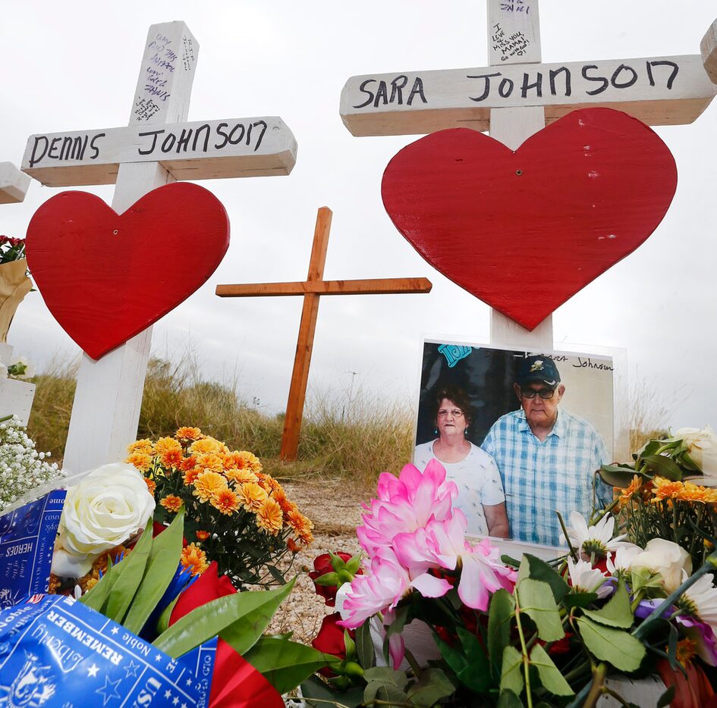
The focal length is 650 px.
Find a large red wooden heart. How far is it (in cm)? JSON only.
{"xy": [532, 206], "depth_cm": 91.6}
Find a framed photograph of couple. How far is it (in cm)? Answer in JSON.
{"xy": [520, 433], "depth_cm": 83.1}
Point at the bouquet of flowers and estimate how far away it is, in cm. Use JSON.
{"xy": [224, 503], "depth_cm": 88.6}
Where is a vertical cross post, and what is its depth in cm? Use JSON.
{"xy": [134, 180], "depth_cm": 114.8}
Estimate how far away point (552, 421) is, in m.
0.830
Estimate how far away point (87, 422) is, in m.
1.053
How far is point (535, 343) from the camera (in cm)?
89.3
